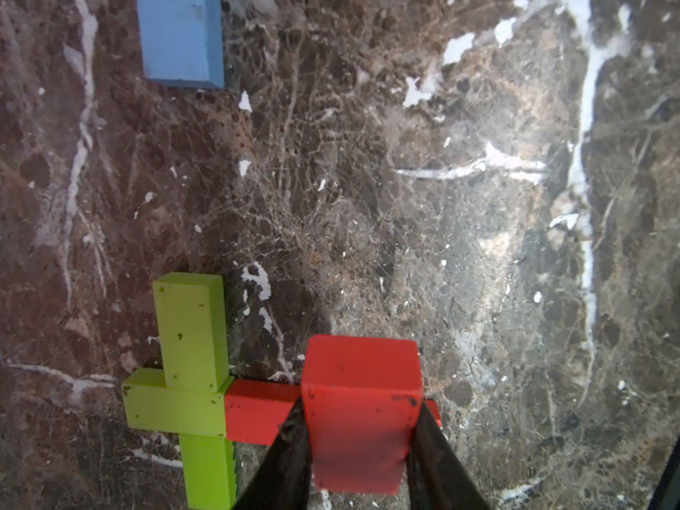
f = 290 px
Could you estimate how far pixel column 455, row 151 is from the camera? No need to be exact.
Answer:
Roughly 5 inches.
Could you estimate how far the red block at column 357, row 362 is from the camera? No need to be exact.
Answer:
Roughly 3 inches.
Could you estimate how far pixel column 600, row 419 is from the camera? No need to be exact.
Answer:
Roughly 6 inches.
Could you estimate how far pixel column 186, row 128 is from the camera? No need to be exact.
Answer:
Roughly 6 inches.
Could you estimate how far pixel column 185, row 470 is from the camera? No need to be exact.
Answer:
Roughly 7 inches.
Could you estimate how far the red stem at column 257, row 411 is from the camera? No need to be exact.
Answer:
Roughly 7 inches.
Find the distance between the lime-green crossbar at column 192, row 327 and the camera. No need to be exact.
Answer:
Roughly 6 inches.
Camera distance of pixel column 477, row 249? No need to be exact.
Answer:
Roughly 6 inches.
